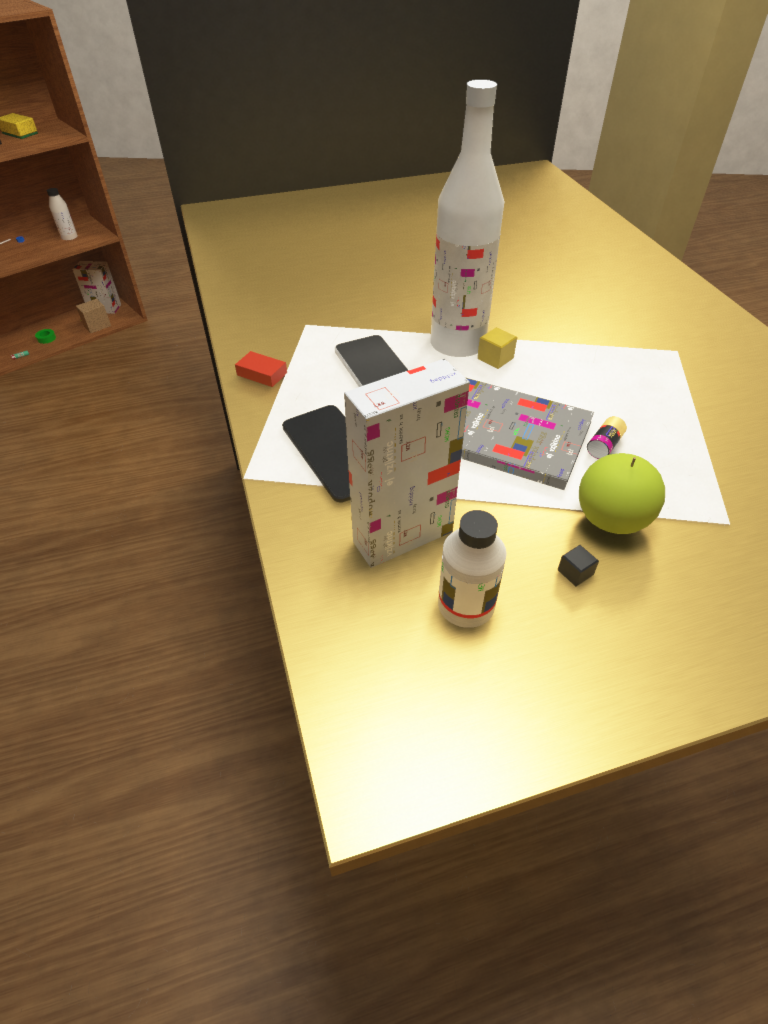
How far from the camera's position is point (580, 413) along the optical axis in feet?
2.452

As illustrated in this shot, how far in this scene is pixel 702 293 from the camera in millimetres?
966

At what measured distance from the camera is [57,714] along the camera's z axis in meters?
1.233

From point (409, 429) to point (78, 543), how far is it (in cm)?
126.1

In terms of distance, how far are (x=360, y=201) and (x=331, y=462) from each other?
724mm

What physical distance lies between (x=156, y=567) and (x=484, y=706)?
1.127 meters

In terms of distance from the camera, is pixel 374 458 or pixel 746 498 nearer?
pixel 374 458

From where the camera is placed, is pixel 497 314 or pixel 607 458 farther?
pixel 497 314

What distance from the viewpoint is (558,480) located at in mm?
678

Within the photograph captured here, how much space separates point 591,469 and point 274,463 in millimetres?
336

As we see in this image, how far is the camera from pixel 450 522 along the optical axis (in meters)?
0.633

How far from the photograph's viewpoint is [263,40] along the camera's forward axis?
3.459 feet

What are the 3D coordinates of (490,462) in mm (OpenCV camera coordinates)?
(116, -54, 702)

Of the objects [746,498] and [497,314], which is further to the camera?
[497,314]

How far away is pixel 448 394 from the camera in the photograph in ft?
1.672

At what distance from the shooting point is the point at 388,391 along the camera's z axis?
1.651ft

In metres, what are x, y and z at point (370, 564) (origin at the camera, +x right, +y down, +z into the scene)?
(-0.013, 0.050, 0.613)
